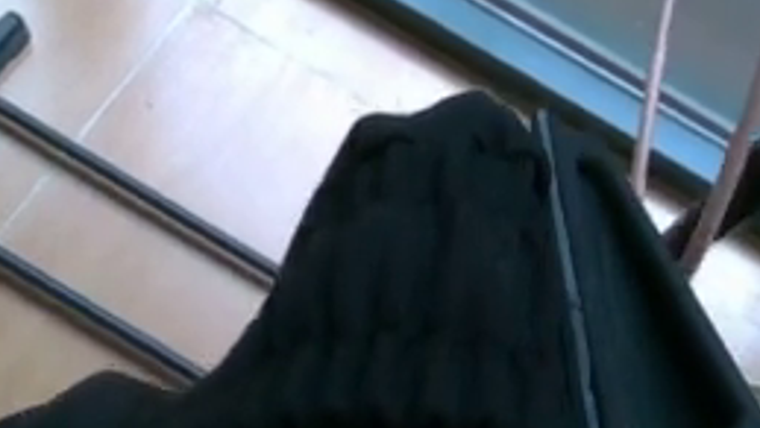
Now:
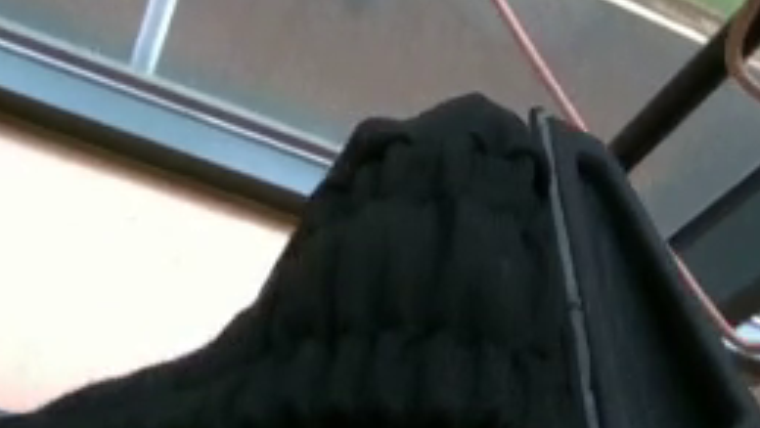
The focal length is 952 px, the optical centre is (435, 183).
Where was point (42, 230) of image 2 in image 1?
[332, 97]
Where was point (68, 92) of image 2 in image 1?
out of view
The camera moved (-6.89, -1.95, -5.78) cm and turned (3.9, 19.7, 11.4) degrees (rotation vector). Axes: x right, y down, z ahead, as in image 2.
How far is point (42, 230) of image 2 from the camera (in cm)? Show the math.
Match in image 1: (332, 97)
Lens distortion: small
Without the rotation = (332, 97) rotated by (-3.9, -19.7, -11.4) degrees = (-34, 216)
Disparity in x = -34 - 42 = -76 px
Pixels from centre = -34 - 435 = -469 px
Depth = (focal length · move right - pixels from centre · move ahead) / disparity = (952 · (-6.89) - (-469) · (-5.78)) / (-76) = (-6559.28 - 2710.82) / (-76) = -9270.1 / (-76) = 122.0 cm
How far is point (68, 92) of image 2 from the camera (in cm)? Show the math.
Match in image 1: out of view, so can't triangulate
Depth by eye ≈ 130.9 cm
